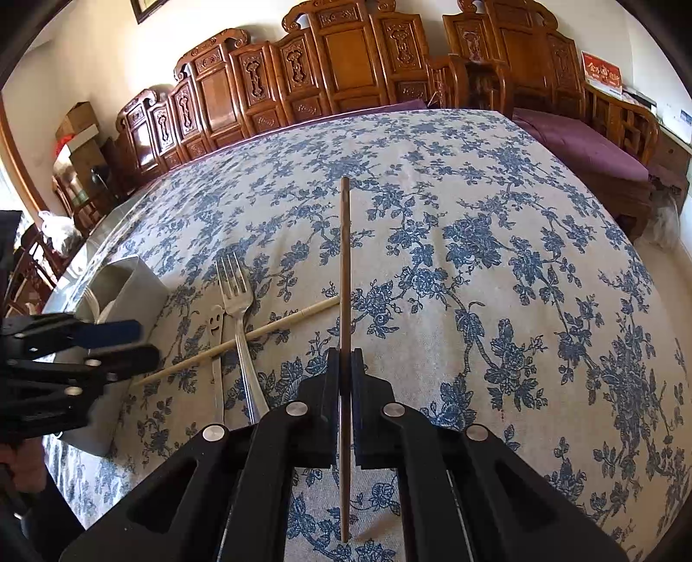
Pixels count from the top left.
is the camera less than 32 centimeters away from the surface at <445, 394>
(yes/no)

Yes

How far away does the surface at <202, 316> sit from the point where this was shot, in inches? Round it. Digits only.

8

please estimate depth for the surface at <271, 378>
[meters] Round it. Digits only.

0.16

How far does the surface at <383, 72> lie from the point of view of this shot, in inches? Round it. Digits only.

34

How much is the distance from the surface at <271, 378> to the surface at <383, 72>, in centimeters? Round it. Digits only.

124

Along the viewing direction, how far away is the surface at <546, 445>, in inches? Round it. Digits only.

4

